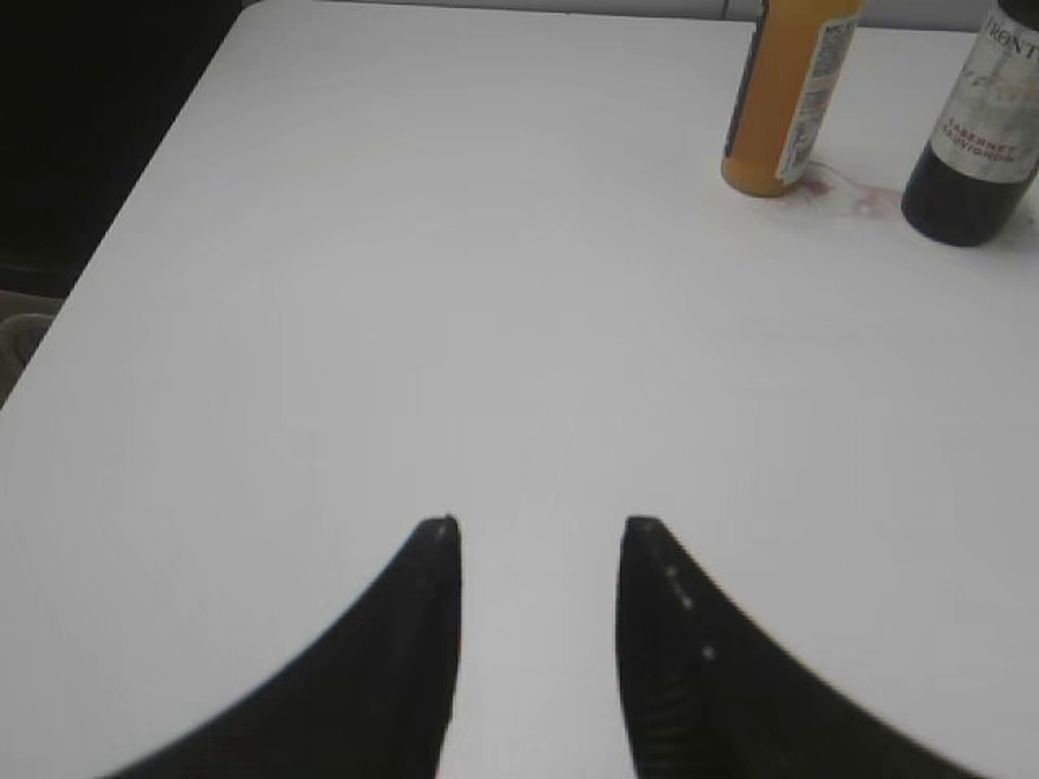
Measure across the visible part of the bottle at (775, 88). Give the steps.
Actual span ≈ 4.9 cm
Opposite edges: (743, 79), (827, 103)
Apparent span = √((827 - 743)² + (103 - 79)²) = 87 px
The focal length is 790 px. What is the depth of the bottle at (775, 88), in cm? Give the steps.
Depth = focal length · actual span / apparent span = 790 · 4.9 / 87 = 44.5 cm
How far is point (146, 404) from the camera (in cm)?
41.3
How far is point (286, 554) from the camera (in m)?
0.360
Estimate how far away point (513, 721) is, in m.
0.315
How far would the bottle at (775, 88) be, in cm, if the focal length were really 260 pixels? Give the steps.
Depth = focal length · actual span / apparent span = 260 · 4.9 / 87 = 14.6 cm
